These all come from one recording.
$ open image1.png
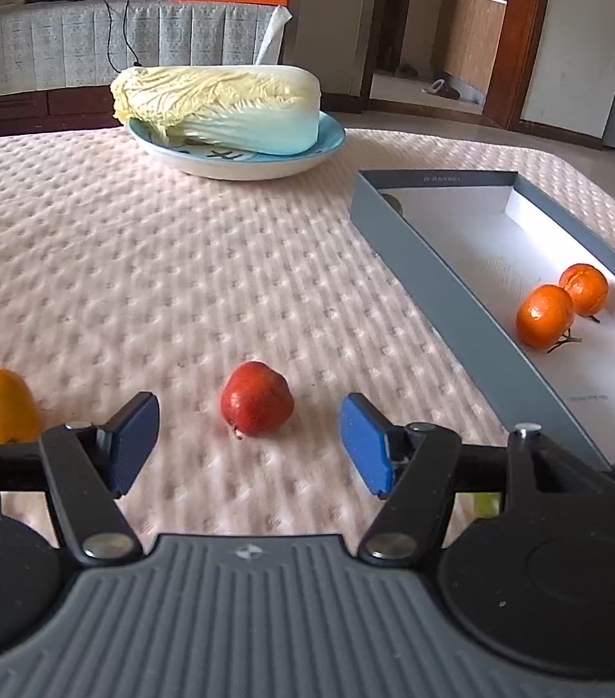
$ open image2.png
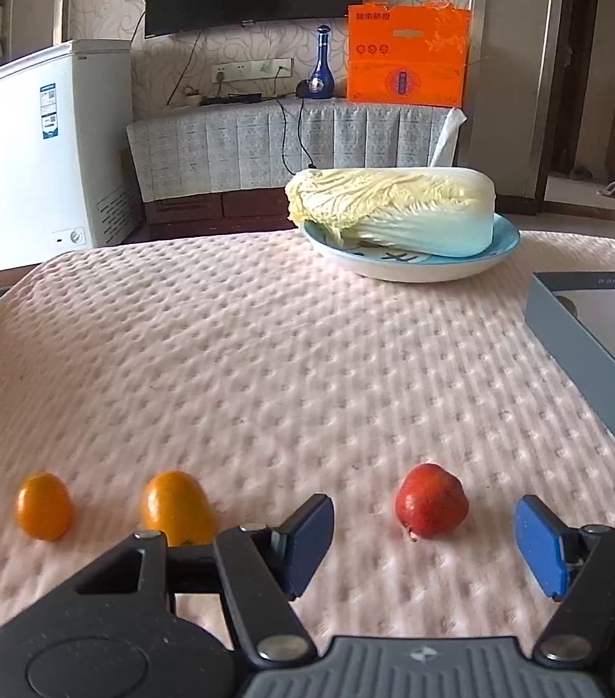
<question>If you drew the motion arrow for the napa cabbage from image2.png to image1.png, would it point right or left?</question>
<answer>left</answer>
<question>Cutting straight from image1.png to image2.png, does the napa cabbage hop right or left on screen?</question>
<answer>right</answer>
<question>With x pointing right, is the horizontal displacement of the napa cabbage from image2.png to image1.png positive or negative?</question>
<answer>negative</answer>
